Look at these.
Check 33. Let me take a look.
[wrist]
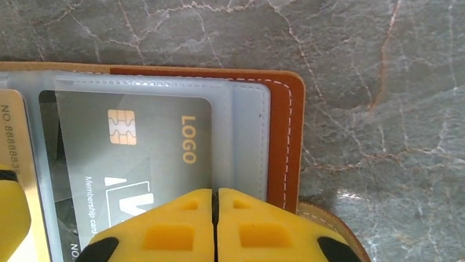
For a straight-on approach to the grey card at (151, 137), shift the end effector 2.0 cm to the left and 2.0 cm up.
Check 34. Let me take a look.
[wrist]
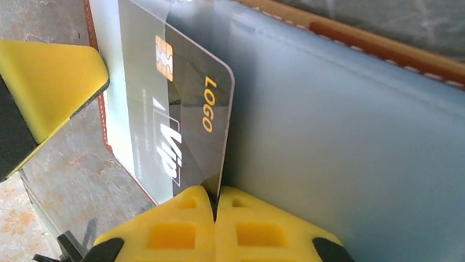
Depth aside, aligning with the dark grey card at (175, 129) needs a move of 1.3 cm to the left and 2.0 cm up.
